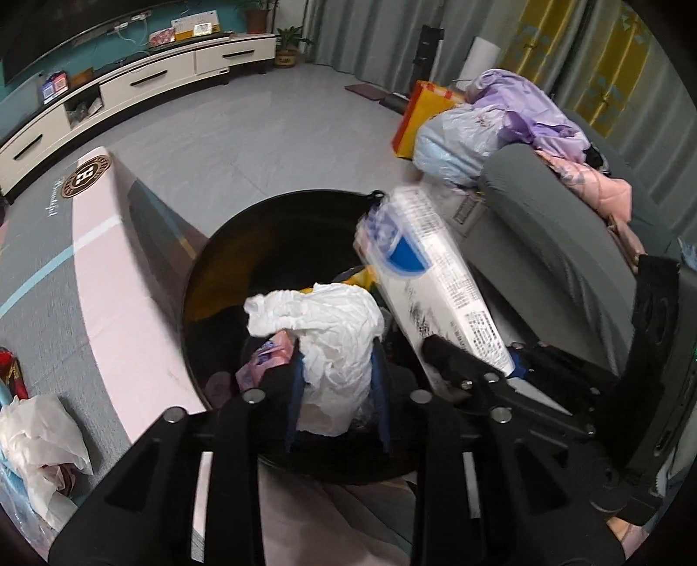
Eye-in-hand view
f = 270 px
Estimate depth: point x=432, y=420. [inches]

About 2.5 in

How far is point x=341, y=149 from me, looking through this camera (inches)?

About 40.5 in

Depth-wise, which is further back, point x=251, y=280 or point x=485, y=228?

Point x=485, y=228

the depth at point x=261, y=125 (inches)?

About 41.9 in

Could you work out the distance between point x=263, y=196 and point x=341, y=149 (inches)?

About 17.1 in

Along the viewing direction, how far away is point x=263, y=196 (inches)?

About 31.9 in

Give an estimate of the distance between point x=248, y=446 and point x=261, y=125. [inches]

About 51.5 in

